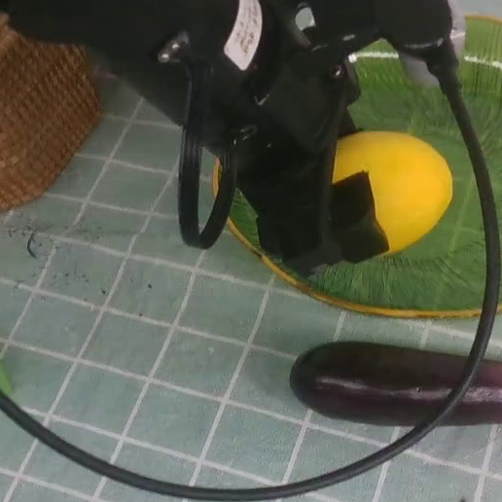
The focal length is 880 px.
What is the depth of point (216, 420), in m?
0.502
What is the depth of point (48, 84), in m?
0.560
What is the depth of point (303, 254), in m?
0.368
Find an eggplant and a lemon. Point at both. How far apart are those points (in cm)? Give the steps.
Eggplant: pixel (368, 382), depth ≈ 46.3 cm
Lemon: pixel (407, 171), depth ≈ 45.5 cm
Difference in the image plane ≈ 11.1 cm
Depth difference = 46.3 − 45.5 = 0.8 cm
Straight-line distance = √(difference in the image plane² + depth difference²) = √(11.1² + 0.8²) = 11.1 cm
